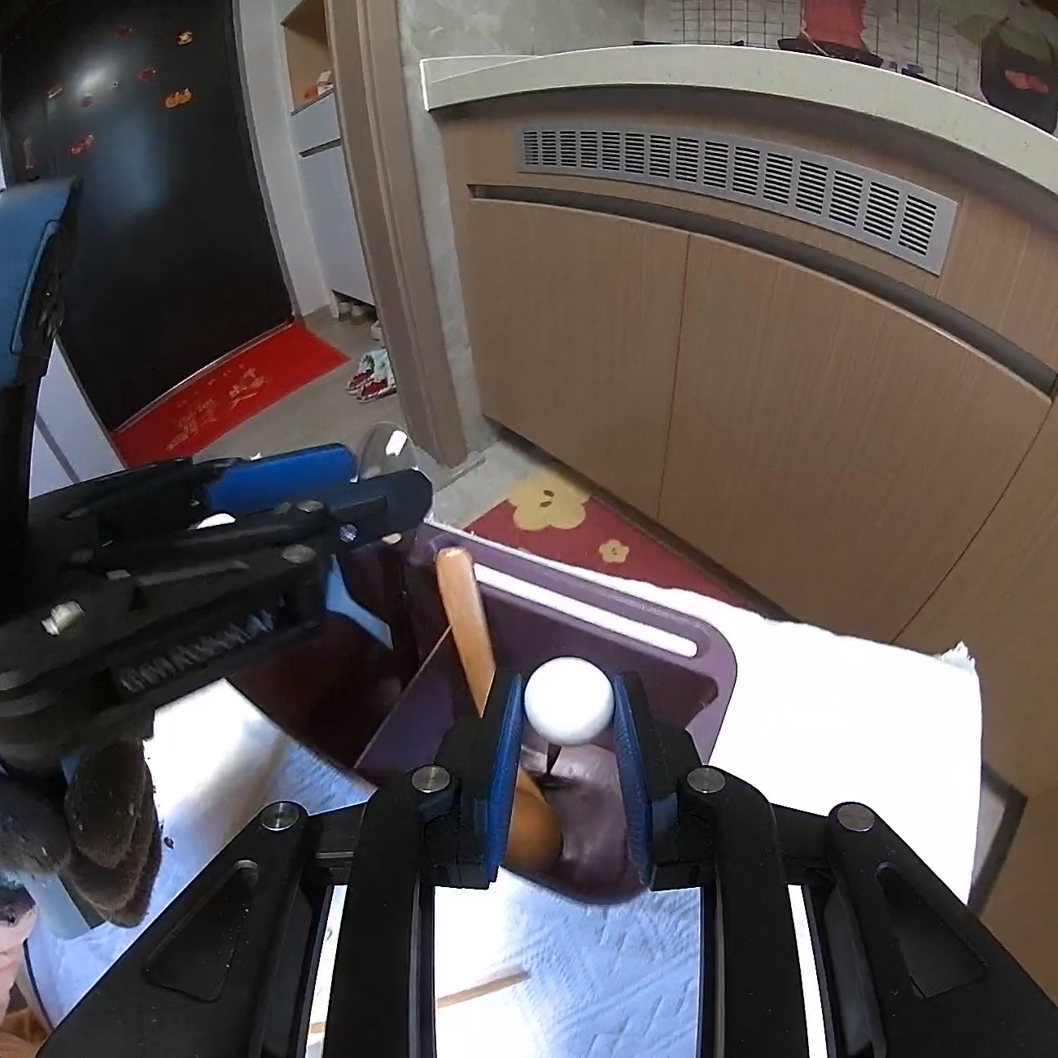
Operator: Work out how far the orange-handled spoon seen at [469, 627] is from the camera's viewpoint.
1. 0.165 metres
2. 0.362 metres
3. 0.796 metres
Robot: 1
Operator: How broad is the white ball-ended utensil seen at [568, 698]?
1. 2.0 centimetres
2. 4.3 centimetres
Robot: 1
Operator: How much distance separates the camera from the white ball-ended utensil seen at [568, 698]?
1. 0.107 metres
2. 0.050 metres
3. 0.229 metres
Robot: 1
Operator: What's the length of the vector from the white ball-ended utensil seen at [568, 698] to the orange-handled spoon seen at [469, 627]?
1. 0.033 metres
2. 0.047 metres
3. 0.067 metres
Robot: 3
